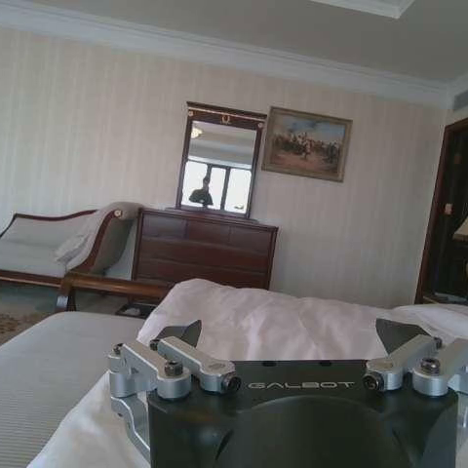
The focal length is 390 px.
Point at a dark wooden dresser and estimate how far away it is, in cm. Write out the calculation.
Position in the image: (181, 246)
Endpoints: (135, 243), (272, 262)
Size in the image = sqrt((272 - 135)^2 + (262 - 243)^2) = 138 px
True size: about 114.8 cm
Depth = focal length * true size / size in the image = 390 * 114.8 / 138 = 324.4 cm
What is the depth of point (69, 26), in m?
3.418
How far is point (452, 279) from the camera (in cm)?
377.8
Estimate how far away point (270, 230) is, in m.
3.265
